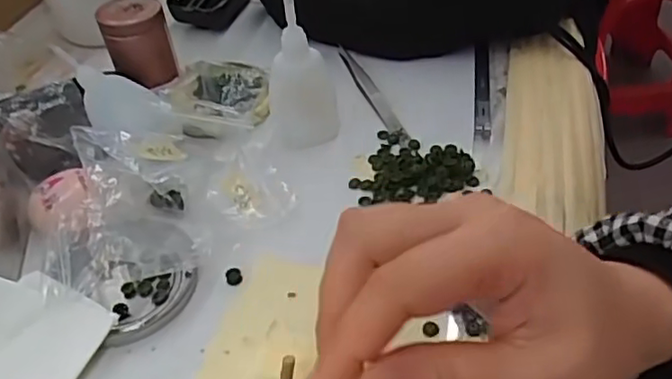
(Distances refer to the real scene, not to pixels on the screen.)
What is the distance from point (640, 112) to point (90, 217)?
4.848ft

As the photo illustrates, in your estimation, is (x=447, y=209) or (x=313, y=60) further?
(x=313, y=60)

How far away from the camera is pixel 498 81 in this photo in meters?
0.459

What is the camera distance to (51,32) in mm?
542

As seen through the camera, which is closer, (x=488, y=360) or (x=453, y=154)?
(x=488, y=360)

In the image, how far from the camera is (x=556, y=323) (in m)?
0.186

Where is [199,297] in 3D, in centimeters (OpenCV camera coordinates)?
(-7.2, 5.8, 33.9)

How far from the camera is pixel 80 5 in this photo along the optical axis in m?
0.520

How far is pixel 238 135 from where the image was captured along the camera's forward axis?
1.385 ft

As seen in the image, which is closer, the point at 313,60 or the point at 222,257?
the point at 222,257

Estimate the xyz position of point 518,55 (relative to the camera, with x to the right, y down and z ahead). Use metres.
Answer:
(0.143, -0.105, 0.468)

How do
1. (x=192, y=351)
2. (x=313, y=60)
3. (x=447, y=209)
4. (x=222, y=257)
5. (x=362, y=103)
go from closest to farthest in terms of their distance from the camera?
(x=447, y=209)
(x=192, y=351)
(x=222, y=257)
(x=313, y=60)
(x=362, y=103)

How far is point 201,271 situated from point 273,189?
2.62 inches

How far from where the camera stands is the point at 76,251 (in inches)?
13.08

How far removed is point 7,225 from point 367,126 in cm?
22.7

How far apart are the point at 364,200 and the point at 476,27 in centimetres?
20.1

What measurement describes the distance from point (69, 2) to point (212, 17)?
113 millimetres

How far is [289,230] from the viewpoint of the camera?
362 mm

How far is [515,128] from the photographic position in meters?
0.409

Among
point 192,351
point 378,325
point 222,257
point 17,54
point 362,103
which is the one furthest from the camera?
point 17,54

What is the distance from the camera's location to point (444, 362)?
0.182 metres

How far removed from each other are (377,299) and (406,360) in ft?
0.066

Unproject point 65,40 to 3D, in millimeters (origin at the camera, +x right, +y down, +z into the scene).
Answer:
(-228, -127, 541)
